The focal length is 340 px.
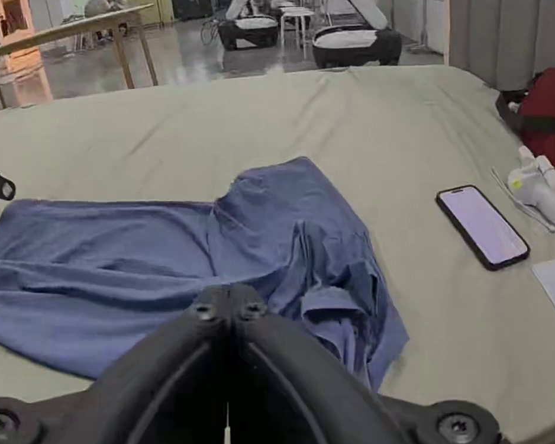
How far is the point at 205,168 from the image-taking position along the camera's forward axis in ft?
2.002

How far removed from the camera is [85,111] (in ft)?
3.187

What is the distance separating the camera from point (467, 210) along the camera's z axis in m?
0.455

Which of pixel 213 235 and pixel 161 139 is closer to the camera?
pixel 213 235

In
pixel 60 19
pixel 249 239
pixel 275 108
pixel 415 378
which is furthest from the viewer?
pixel 60 19

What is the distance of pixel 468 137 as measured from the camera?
0.629 m

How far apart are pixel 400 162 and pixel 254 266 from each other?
13.60 inches

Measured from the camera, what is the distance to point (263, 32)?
338.5 centimetres

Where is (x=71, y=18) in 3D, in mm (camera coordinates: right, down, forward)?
(-4250, -4063, 5098)

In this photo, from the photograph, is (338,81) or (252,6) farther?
(252,6)

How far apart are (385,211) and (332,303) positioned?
215mm

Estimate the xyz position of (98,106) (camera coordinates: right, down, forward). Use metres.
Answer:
(-0.610, -0.375, 0.981)

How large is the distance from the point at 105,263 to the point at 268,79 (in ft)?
2.872

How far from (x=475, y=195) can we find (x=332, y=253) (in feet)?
0.911

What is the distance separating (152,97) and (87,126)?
261mm

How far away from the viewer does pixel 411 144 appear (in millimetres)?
629

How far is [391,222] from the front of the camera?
466 millimetres

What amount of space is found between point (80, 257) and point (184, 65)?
349.7 centimetres

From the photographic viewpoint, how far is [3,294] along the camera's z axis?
0.351 metres

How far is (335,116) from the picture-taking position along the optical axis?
0.760 m

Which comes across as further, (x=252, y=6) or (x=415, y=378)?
(x=252, y=6)

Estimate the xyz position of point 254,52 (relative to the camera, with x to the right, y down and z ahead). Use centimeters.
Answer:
(-22.8, -191.8, 347.3)

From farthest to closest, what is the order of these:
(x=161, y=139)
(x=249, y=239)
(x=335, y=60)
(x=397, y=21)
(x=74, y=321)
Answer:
(x=397, y=21) > (x=335, y=60) > (x=161, y=139) > (x=249, y=239) > (x=74, y=321)
